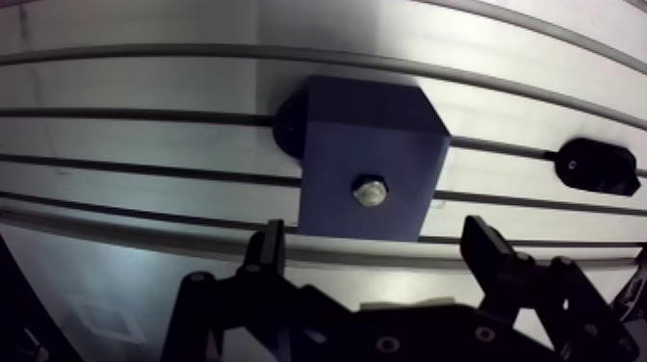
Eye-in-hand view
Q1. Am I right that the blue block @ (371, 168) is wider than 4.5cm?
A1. Yes.

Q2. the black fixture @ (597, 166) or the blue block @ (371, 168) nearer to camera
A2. The blue block.

